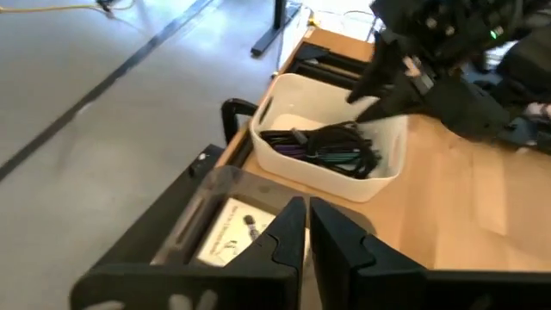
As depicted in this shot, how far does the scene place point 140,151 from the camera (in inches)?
58.03

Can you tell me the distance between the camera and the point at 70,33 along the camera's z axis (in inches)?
80.28

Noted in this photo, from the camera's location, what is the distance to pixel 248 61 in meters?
1.946

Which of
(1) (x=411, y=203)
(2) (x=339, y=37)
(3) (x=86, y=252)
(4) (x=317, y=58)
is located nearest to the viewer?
(1) (x=411, y=203)

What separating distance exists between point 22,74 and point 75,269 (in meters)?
1.426

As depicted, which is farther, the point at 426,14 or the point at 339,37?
the point at 339,37

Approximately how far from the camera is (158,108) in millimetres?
1656

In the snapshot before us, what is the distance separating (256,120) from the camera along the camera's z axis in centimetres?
37.7

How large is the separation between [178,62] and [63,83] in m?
0.714

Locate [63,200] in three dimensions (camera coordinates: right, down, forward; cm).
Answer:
(-99.8, 19.5, 128.1)

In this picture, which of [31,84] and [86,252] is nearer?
[86,252]

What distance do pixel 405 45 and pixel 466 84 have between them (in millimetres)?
69

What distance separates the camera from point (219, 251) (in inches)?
12.86

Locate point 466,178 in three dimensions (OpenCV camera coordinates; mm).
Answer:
(293, 32, 430)

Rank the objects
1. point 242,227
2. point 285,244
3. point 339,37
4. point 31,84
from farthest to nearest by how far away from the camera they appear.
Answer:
point 31,84, point 339,37, point 242,227, point 285,244

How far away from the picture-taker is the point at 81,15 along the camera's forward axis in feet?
7.152

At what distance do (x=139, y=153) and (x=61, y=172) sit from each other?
370 mm

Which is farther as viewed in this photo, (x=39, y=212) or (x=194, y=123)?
(x=194, y=123)

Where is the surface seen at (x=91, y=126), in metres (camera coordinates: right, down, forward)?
(-1.046, -0.180, 1.550)

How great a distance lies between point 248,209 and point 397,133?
0.743 feet

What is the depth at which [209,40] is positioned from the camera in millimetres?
2071

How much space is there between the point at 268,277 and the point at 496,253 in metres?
0.454

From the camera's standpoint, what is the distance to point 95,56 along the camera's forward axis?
6.243 ft
